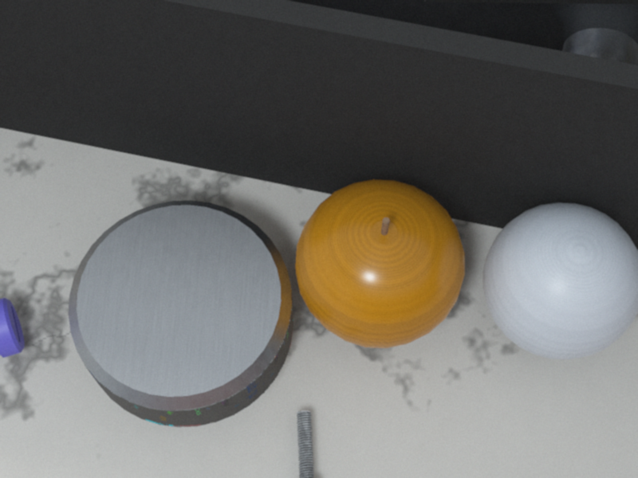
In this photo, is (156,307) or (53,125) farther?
(53,125)

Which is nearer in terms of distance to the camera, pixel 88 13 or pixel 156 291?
pixel 88 13

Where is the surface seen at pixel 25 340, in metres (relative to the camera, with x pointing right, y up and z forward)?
(-0.119, -0.041, 0.416)

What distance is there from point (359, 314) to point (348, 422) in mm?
55

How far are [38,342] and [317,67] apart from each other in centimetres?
16.4

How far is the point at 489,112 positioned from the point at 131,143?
16.3 cm

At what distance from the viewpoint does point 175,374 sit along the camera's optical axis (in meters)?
0.374

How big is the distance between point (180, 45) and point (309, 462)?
0.533ft

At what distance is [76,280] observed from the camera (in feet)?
1.283

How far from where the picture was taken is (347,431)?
1.317 ft

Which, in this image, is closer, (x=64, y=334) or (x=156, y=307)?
(x=156, y=307)

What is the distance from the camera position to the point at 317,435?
1.315ft

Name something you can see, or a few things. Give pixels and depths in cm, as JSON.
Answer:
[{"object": "bolt", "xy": [305, 444], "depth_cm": 39.3}]

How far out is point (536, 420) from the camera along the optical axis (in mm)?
403

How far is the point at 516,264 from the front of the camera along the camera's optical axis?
1.228ft

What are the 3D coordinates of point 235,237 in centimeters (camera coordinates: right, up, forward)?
(-3.2, 0.1, 39.6)

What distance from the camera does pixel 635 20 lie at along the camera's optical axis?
1.336ft

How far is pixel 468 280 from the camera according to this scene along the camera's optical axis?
427 millimetres
